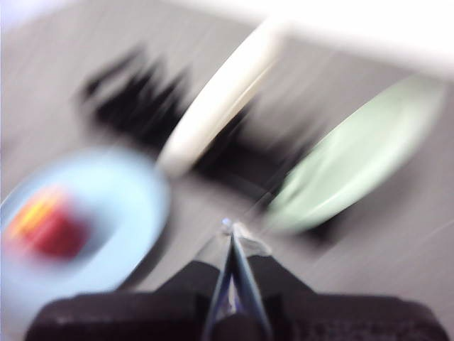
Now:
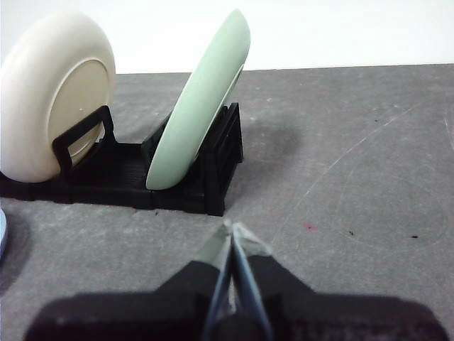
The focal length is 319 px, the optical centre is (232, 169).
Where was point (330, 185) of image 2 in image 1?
[426, 256]
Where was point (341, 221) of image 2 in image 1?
[426, 300]
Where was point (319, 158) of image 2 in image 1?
[424, 217]
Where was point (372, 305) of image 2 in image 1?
on the gripper
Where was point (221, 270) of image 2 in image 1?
on the gripper
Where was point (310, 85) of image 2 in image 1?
[437, 106]
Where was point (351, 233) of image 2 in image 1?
hidden
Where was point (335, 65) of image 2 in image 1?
out of view
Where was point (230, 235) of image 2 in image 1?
on the gripper
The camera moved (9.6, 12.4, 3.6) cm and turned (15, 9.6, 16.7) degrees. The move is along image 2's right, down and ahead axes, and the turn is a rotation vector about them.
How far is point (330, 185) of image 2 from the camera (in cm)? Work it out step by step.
Same point in image 1: (426, 256)
Lens distortion: small
Without the rotation = (426, 256) rotated by (-15, -9.6, -16.7) degrees = (400, 286)
Shift in y = 286 − 185 = 101 px
Pixels from centre = 286 − 169 = 117 px
Depth = (focal length × move down − pixels from centre × move ahead) ÷ shift = (319 × 12.4 − 117 × 3.6) ÷ 101 = (3955.6 − 421.2) ÷ 101 = 3534.4 ÷ 101 = 35.0 cm
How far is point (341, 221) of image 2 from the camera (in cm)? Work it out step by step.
Same point in image 1: (426, 300)
Lens distortion: small
Without the rotation = (426, 300) rotated by (-15, -9.6, -16.7) degrees = (419, 331)
Shift in y = 331 − 221 = 110 px
Pixels from centre = 331 − 169 = 162 px
Depth = (focal length × move down − pixels from centre × move ahead) ÷ shift = (319 × 12.4 − 162 × 3.6) ÷ 110 = (3955.6 − 583.2) ÷ 110 = 3372.4 ÷ 110 = 30.7 cm
